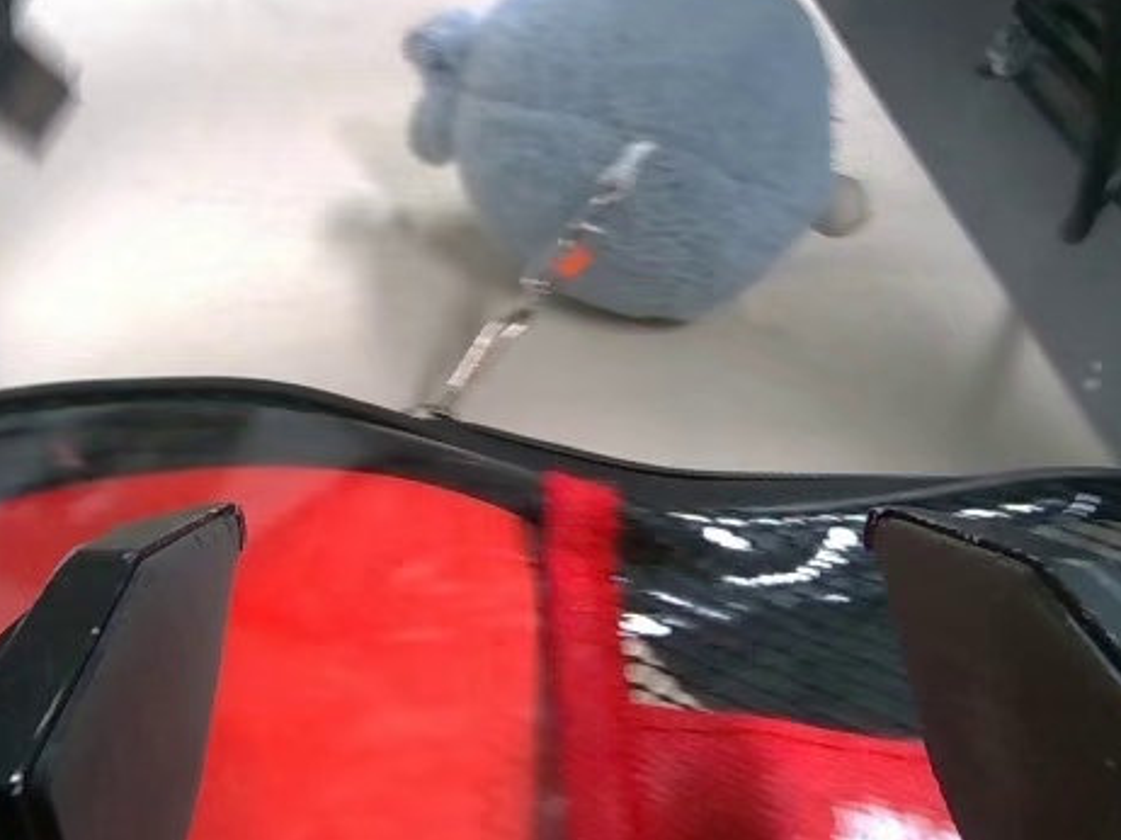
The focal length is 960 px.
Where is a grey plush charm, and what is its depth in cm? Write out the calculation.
Pixel: (678, 49)
Edges: (475, 203), (823, 60)
Span in the image = √((823 - 475)² + (203 - 60)²) = 376 px
Real span ≈ 8.2 cm
Depth = focal length · real span / span in the image = 960 · 8.2 / 376 = 20.9 cm
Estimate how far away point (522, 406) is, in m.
0.223
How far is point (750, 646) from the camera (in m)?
0.152
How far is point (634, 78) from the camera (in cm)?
20.0
